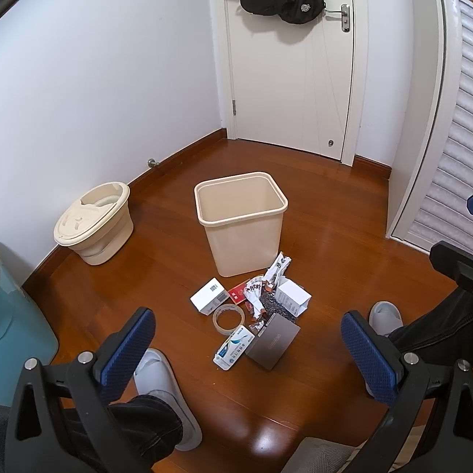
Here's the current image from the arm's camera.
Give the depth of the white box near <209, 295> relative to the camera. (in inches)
Approximately 24.4 inches.
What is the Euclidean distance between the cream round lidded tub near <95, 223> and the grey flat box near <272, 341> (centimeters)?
It comes to 69.2 centimeters.
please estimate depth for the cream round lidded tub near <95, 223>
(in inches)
26.1 inches from the camera.
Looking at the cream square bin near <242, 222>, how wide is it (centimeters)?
Maybe 20.6 centimeters.
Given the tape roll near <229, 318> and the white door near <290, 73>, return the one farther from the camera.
the white door
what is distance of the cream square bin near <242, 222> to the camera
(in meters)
Estimated at 0.565 meters.
